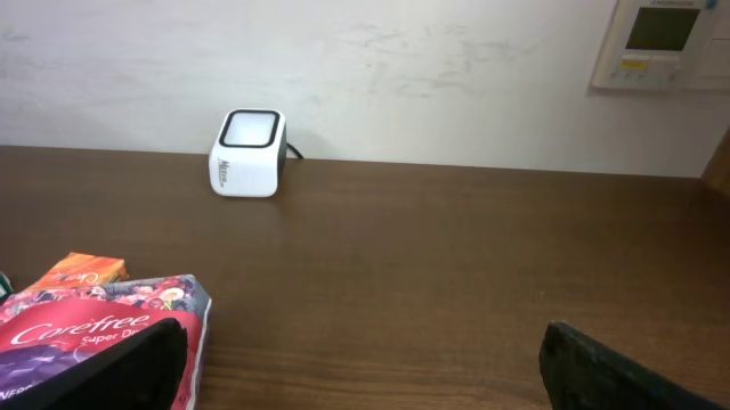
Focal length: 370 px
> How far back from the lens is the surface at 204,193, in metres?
approx. 0.515 metres
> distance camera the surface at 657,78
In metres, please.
approx. 0.530 metres
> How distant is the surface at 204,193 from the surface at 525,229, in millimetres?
approx. 429 millimetres
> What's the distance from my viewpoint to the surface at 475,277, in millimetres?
approx. 378 millimetres
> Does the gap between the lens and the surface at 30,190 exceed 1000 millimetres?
no
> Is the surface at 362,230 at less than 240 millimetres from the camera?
no
